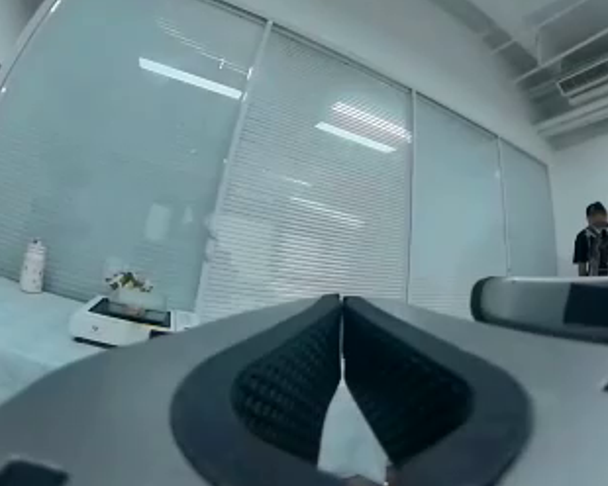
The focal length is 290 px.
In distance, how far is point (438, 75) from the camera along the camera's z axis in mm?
1915

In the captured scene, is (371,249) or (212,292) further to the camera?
(371,249)

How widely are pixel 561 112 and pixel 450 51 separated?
1.841 m

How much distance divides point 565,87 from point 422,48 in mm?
1743

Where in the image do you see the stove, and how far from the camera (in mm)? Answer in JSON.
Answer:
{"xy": [120, 324], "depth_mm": 739}

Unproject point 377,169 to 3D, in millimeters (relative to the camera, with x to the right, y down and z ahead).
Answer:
(427, -417, 1646)

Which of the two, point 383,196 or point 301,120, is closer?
point 301,120

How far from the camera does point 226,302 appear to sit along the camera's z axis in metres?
1.294

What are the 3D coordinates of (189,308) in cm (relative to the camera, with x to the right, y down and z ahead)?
(-46.4, 28.0, 123.2)

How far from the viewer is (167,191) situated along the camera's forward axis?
1200mm

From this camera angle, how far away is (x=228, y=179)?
51.13 inches

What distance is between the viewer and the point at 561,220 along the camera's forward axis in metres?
2.570

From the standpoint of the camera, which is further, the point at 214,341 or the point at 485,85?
the point at 485,85

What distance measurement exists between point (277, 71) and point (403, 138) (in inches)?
35.78

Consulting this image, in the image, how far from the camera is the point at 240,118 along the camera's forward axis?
4.302 feet

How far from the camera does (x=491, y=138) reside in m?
2.206

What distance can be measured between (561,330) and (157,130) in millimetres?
1400

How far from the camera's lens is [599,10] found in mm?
1370
